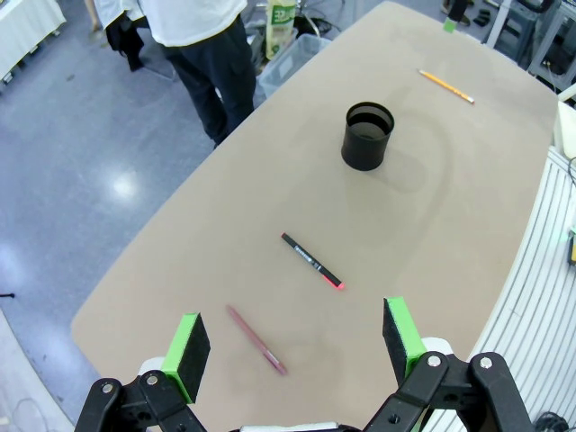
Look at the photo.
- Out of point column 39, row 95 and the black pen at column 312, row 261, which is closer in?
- That would be the black pen at column 312, row 261.
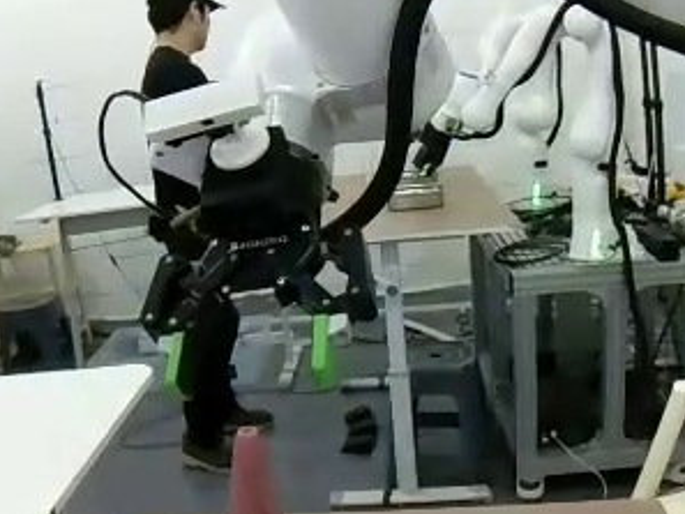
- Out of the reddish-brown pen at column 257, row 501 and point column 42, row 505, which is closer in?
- That would be the reddish-brown pen at column 257, row 501.
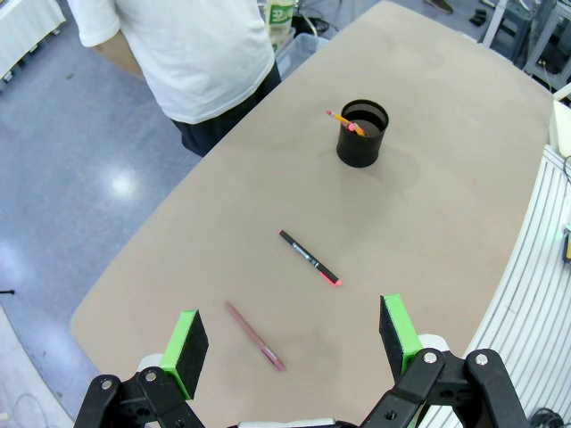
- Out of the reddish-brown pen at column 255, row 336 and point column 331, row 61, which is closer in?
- That would be the reddish-brown pen at column 255, row 336.
